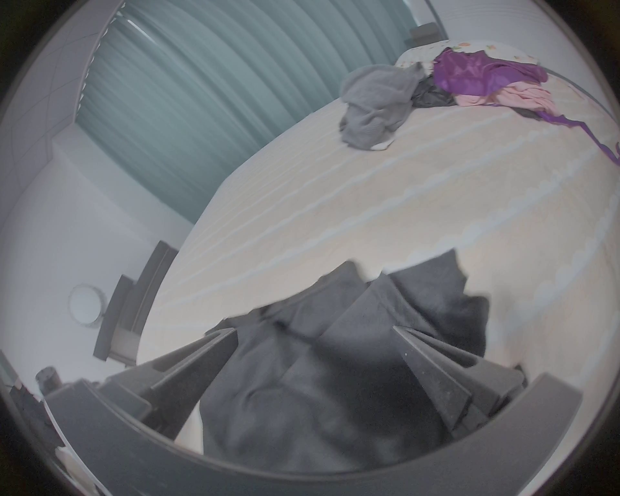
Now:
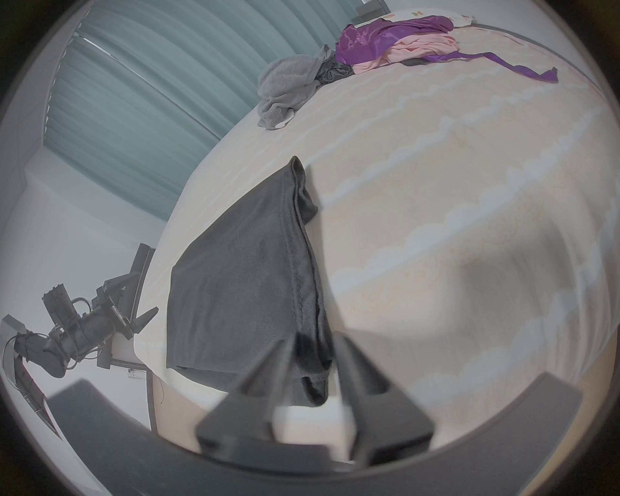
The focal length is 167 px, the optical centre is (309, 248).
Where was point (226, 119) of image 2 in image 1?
[267, 130]
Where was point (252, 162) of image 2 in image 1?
[345, 190]
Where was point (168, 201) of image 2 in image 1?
[196, 202]
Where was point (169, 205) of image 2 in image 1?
[196, 206]
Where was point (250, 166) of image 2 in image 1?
[343, 194]
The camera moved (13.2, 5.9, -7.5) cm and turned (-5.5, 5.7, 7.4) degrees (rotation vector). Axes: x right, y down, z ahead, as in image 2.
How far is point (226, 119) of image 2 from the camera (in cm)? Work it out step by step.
Match in image 1: (267, 130)
Lens distortion: too large to triangulate
Estimated depth ≈ 117.9 cm
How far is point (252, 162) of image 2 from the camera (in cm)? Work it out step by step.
Match in image 1: (345, 190)
Lens distortion: too large to triangulate
Estimated depth ≈ 30.7 cm
